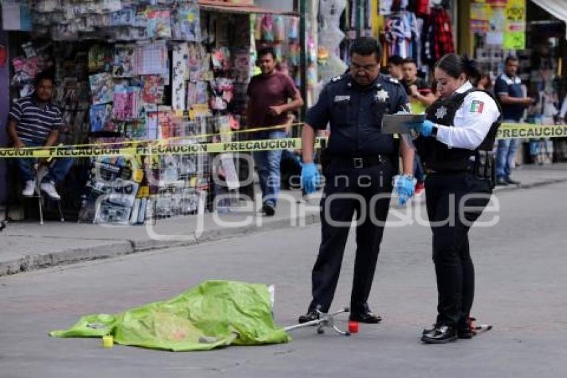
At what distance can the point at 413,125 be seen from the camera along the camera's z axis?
8711mm

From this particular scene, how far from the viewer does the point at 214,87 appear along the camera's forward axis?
54.1 ft

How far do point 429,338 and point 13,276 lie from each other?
183 inches

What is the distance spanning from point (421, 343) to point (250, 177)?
896 cm

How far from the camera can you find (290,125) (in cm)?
1675

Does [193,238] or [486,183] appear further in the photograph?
[193,238]

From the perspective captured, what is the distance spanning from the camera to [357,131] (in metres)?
9.31

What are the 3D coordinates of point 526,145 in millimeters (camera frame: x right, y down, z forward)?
(4603, -814, 26484)

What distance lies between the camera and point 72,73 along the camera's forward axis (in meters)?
15.8

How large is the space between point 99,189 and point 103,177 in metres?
0.13

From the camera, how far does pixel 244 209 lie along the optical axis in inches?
667

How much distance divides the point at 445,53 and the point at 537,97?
3.67m

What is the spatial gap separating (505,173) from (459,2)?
17.1 ft

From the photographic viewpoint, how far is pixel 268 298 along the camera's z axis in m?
8.77

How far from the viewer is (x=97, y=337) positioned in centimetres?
883

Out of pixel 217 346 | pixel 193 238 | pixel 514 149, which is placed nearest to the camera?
pixel 217 346

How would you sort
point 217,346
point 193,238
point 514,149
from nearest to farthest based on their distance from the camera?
point 217,346 → point 193,238 → point 514,149

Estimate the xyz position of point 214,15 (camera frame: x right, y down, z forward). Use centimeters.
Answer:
(-83, -207, 1673)

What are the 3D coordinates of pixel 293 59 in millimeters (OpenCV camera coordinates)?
(147, -1832, 19859)

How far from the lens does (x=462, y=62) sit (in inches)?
352

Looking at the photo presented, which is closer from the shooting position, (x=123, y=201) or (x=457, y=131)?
(x=457, y=131)

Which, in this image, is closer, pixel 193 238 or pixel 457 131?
pixel 457 131

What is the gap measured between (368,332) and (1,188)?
25.4ft
